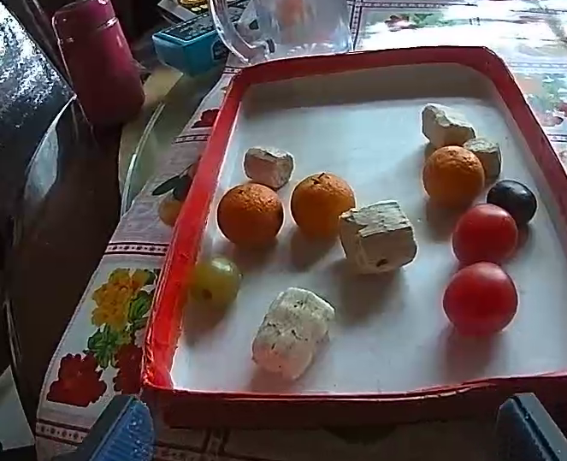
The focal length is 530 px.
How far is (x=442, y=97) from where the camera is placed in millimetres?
384

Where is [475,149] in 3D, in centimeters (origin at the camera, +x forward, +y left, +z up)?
(29.7, -11.3, 4.9)

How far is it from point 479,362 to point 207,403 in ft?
0.381

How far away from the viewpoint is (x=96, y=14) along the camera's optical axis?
472mm

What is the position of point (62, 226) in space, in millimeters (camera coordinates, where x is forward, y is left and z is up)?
(411, 184, 5)

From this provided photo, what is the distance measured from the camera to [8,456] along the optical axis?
0.483m

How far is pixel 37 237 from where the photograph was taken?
1.339 feet

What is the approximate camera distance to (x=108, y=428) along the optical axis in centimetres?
9.8

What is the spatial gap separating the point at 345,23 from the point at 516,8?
20.6 centimetres

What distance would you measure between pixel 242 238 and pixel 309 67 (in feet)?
0.621

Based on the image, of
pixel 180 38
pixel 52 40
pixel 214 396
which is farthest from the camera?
pixel 52 40

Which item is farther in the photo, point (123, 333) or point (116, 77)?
point (116, 77)

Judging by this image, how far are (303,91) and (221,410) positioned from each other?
0.288 metres

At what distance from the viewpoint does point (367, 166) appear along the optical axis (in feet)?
1.089

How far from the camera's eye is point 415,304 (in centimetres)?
24.2

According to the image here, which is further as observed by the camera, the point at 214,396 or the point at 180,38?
the point at 180,38

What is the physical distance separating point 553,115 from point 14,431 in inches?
48.18

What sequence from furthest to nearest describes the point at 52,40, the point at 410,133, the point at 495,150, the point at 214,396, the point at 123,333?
the point at 52,40, the point at 410,133, the point at 495,150, the point at 123,333, the point at 214,396

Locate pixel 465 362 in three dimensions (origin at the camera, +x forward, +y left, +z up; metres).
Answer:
(0.213, -0.078, -0.057)

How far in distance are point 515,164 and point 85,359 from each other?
0.916 feet

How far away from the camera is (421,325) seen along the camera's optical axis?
233 mm

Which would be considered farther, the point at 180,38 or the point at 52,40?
the point at 52,40

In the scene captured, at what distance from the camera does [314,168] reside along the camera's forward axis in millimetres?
342
